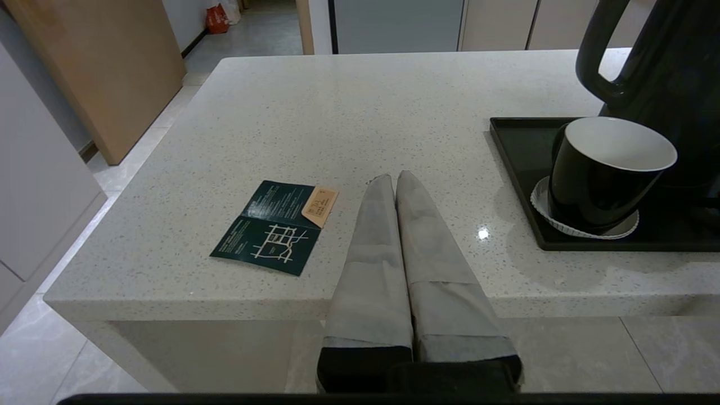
Looking through the camera, the counter at column 365, row 102 is about 60 cm away.
Taking its longest dimension, the cup at column 604, row 169 measures about 11 cm.
The white saucer at column 620, row 228 appears at a camera distance of 36 cm.
The dark green leaflet at column 273, row 228 and the white saucer at column 620, row 228 sit about 35 cm from each other.
